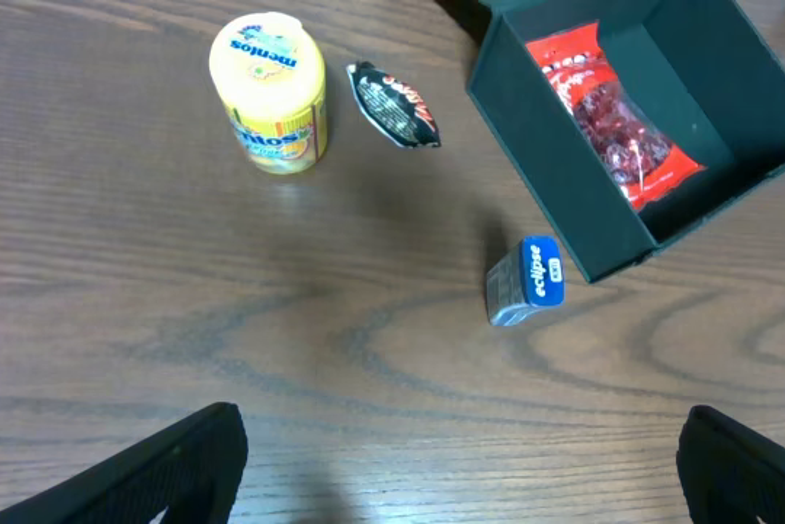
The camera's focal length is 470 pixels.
If I wanted my jaws lined up with the lid at <266, 58>, how far would I slide sideways, in inches? Left: 3.8 in.
Distance of the black snack packet from the gripper fingertips, in inches? 11.1 in.
How far does the hand have to reach forward to get level with the lid at <266, 58>, in inches? 7.3 in.
Up or down in the image to point at the lid at <266, 58>? Up.
